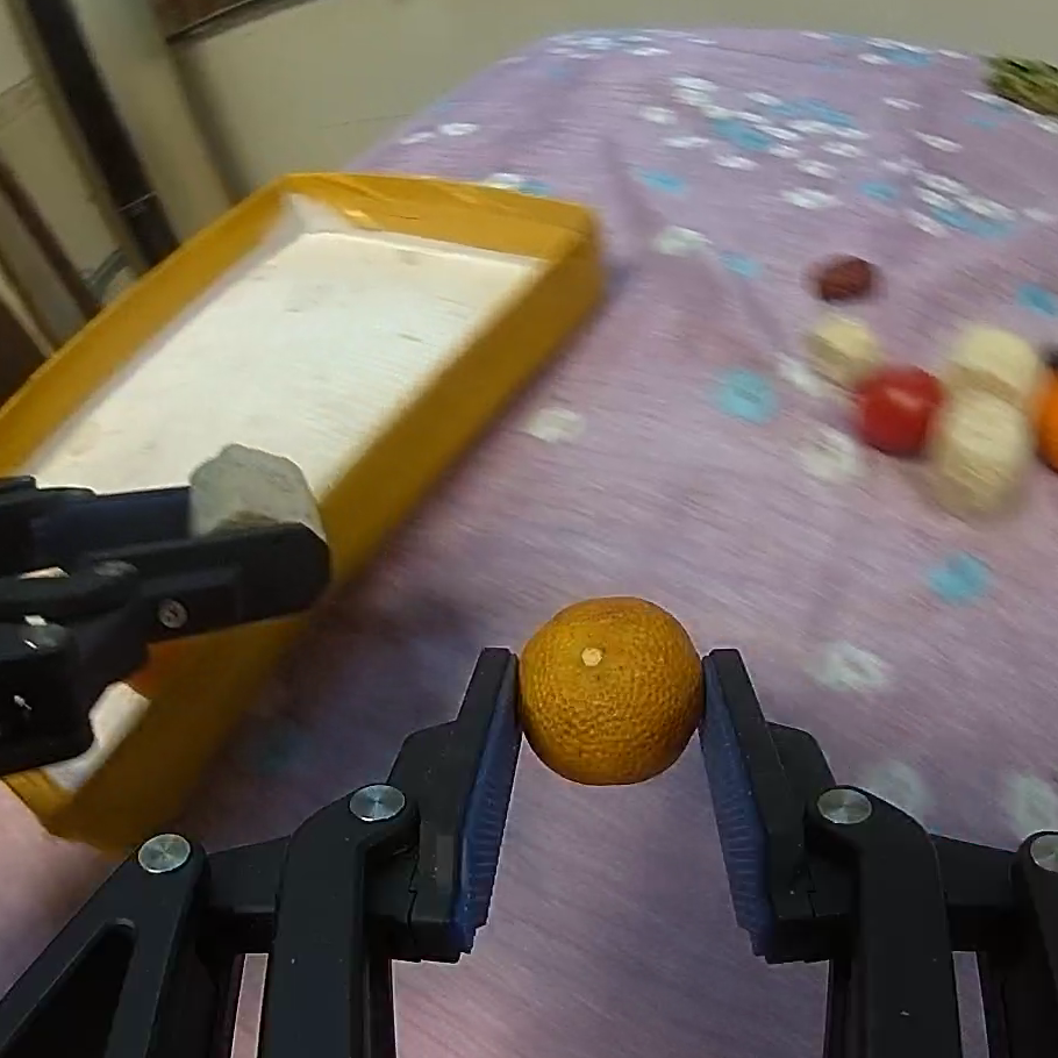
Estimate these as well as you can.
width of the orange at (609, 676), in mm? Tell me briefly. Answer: 29 mm wide.
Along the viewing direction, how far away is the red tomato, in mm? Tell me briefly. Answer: Roughly 214 mm.
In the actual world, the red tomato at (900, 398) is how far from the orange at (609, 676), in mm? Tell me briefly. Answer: Roughly 155 mm in a straight line.
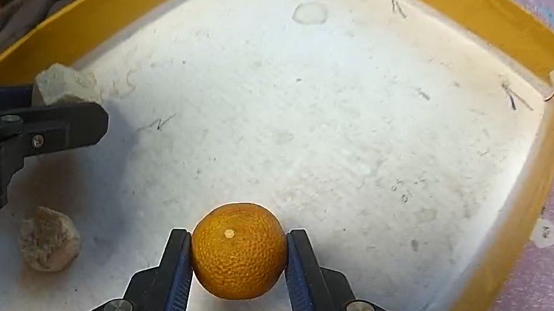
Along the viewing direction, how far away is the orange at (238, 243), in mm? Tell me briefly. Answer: Roughly 105 mm.
